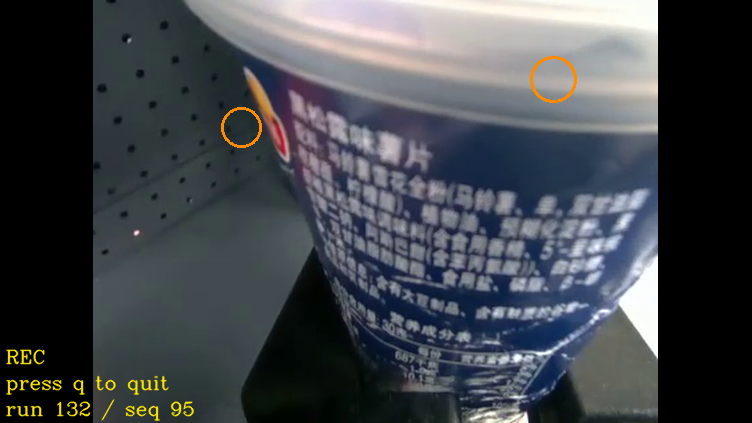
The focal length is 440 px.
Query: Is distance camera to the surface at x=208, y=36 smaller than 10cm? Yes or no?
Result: No.
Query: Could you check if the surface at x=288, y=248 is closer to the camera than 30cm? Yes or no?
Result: No.
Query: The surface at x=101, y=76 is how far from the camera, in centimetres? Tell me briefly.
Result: Maybe 27.4cm.
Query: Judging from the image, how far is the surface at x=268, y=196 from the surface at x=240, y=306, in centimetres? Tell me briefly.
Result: Roughly 11.1cm in a straight line.
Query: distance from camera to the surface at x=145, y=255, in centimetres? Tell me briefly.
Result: Estimated at 37.7cm.
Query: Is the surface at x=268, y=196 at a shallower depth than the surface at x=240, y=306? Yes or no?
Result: No.
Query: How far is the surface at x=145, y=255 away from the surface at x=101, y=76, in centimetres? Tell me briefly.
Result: About 15.9cm apart.
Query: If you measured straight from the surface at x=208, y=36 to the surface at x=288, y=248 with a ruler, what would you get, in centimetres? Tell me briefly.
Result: That's roughly 18.8cm.
